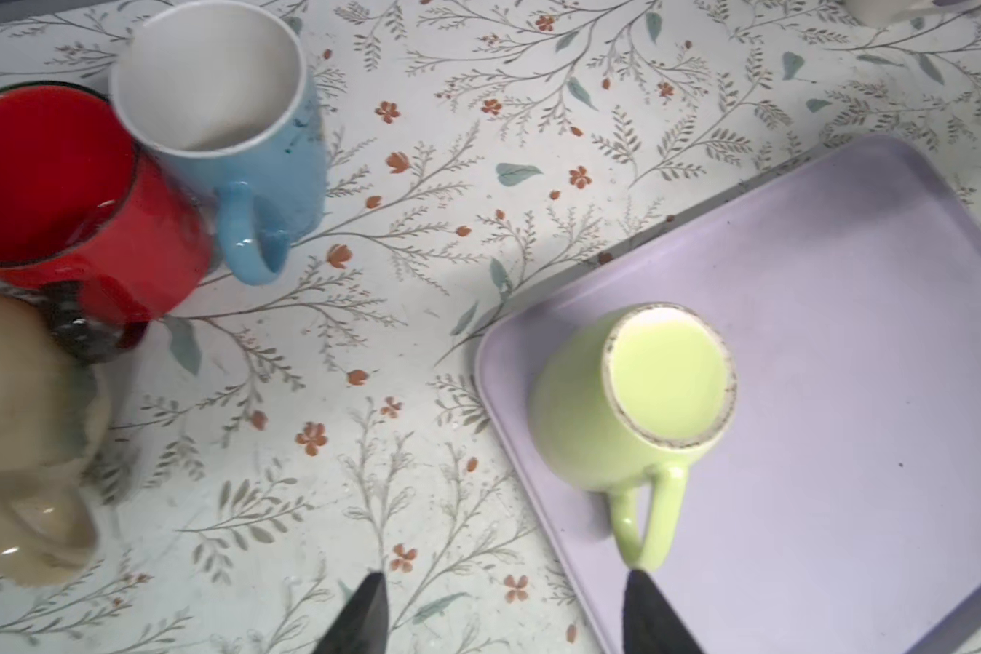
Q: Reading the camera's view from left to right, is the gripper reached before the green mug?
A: yes
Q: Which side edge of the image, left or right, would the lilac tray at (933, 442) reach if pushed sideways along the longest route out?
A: left
